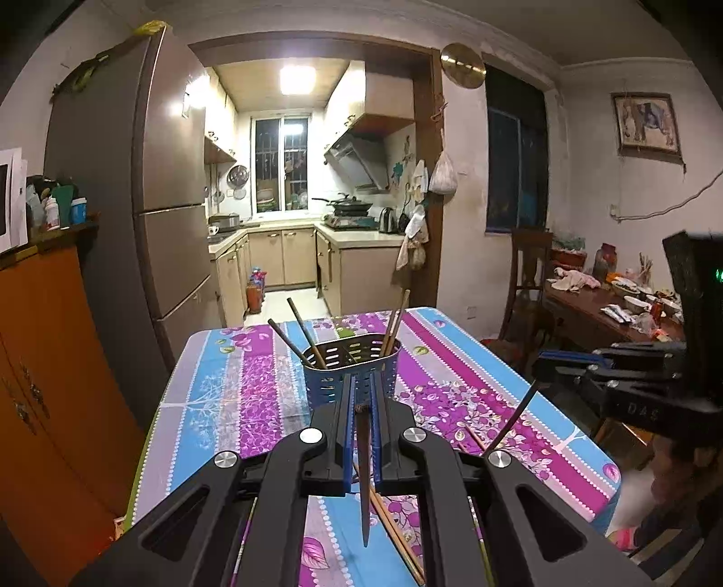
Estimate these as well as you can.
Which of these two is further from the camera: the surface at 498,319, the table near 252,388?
the surface at 498,319

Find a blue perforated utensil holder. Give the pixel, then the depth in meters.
328,382, 0.37 m

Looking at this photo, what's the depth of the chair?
1.85 m

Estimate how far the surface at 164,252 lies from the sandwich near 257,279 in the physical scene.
no sandwich in this image

